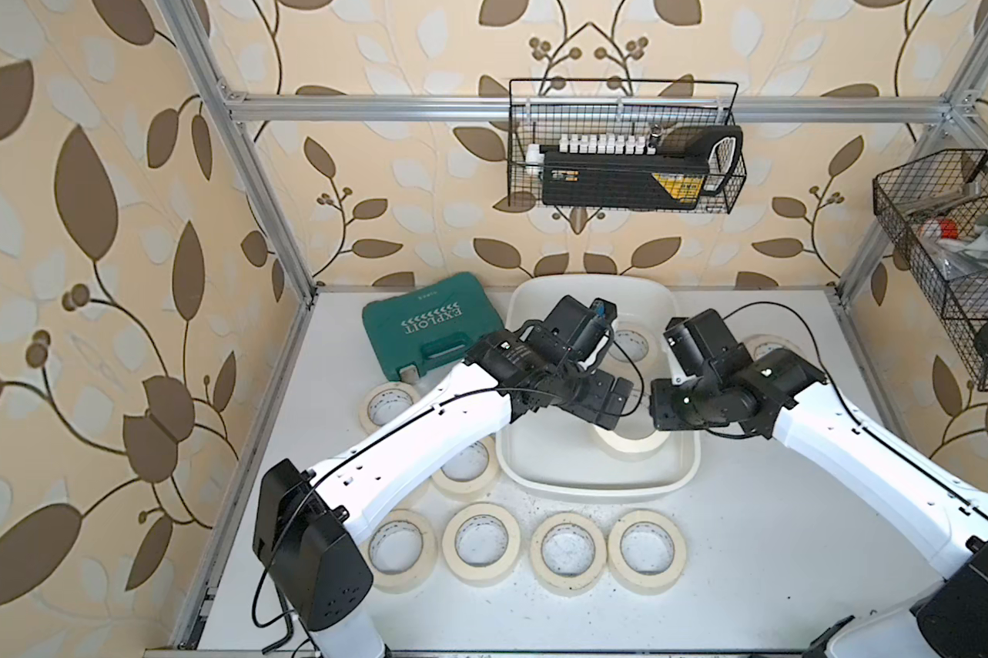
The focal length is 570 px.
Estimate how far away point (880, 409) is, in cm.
106.8
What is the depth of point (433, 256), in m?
1.20
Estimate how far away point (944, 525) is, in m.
0.44
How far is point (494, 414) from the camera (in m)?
0.52
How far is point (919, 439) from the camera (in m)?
1.05
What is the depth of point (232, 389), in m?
1.01
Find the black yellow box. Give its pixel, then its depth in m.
(689, 165), 0.850 m
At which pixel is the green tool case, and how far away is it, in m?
(401, 329), 1.108 m
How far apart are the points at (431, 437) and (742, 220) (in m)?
0.88
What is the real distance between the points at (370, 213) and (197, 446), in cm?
51.8
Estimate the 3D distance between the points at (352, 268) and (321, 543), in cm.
90.6
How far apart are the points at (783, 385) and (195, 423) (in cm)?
86.3
